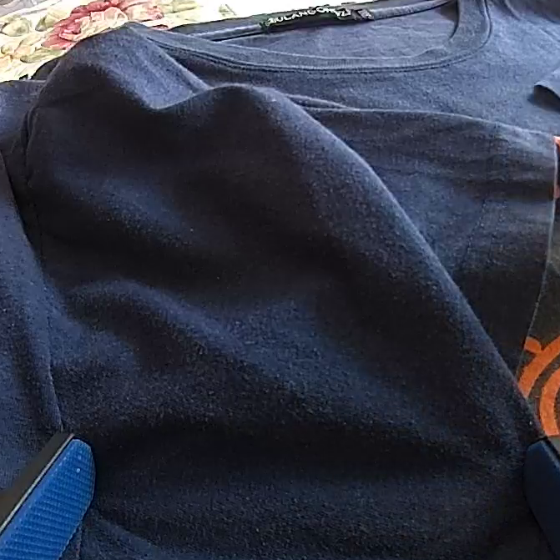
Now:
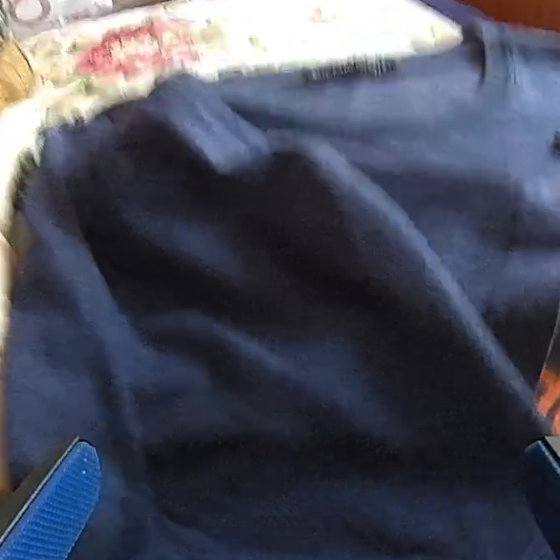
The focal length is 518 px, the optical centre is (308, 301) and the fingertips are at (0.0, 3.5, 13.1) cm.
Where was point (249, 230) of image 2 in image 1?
[194, 189]
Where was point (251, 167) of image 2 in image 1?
[199, 119]
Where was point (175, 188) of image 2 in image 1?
[114, 144]
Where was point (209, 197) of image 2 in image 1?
[150, 153]
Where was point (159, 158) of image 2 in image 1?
[96, 112]
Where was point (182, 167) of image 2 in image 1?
[121, 121]
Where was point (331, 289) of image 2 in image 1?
[282, 248]
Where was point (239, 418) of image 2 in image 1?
[175, 401]
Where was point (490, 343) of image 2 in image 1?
[463, 309]
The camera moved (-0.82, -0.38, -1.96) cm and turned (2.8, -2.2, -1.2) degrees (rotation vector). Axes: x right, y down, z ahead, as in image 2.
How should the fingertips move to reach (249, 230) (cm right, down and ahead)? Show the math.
Same point in image 1: (194, 189)
Lens distortion: too large to triangulate
Depth by eye ≈ 15.4 cm
Right of the camera = (x - centre x) · depth / focal length = (249 - 308) · 15.4 / 518 = -1.8 cm
Down from the camera = (y - centre y) · depth / focal length = (230 - 301) · 15.4 / 518 = -2.1 cm
From the fingertips = (right, down, depth) - fingertips = (-1.8, -2.1, 15.4) - (0.0, 3.5, 13.1) = (-1.8, -5.6, 2.3) cm
If I closed now, would that point be between the fingertips? no
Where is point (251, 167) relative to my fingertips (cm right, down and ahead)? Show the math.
Same point in image 1: (199, 119)
Lens distortion: too large to triangulate
Depth by eye ≈ 16.3 cm
Right of the camera = (x - centre x) · depth / focal length = (251 - 308) · 16.3 / 518 = -1.8 cm
Down from the camera = (y - centre y) · depth / focal length = (167 - 301) · 16.3 / 518 = -4.2 cm
From the fingertips = (right, down, depth) - fingertips = (-1.8, -4.2, 16.3) - (0.0, 3.5, 13.1) = (-1.8, -7.7, 3.2) cm
If I closed now, would that point be between the fingertips? no
